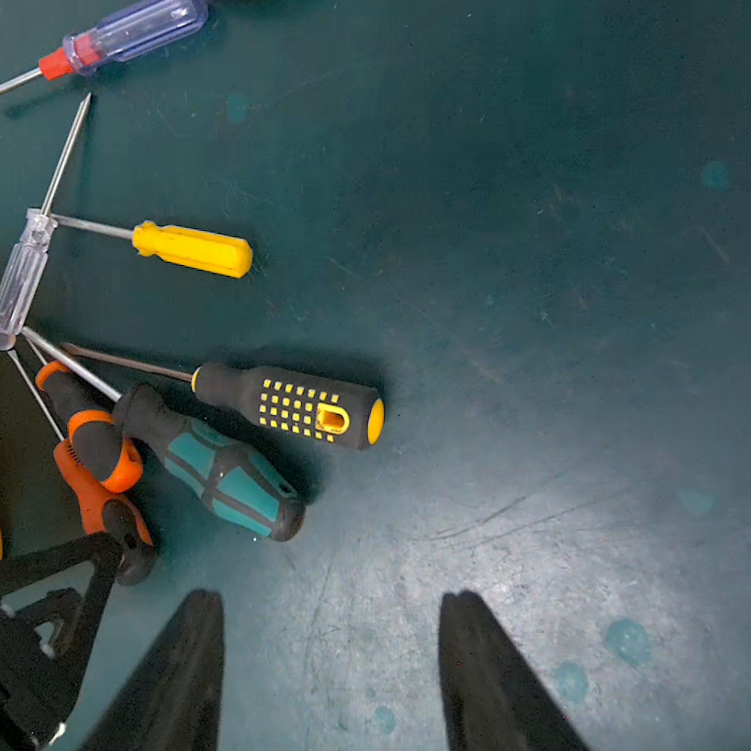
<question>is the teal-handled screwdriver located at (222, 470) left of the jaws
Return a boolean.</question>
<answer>true</answer>
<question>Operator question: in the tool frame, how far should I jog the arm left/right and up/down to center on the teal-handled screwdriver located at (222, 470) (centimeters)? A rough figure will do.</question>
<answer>4 centimeters to the left and 7 centimeters down</answer>
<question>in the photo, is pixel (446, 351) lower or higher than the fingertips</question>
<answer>higher</answer>
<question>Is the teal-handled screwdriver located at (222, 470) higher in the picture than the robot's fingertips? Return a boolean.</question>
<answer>true</answer>
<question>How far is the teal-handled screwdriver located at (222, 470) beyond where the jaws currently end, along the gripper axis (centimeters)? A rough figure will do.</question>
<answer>about 13 centimeters</answer>
